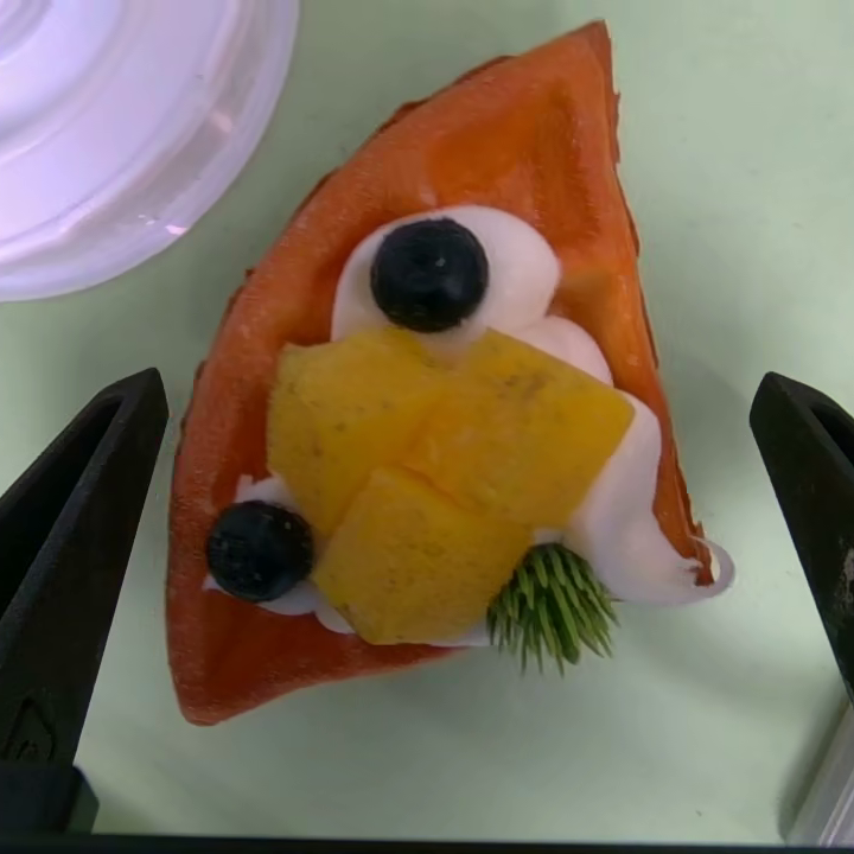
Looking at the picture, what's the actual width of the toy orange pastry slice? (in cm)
6.4 cm

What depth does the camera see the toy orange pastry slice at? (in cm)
8.3 cm

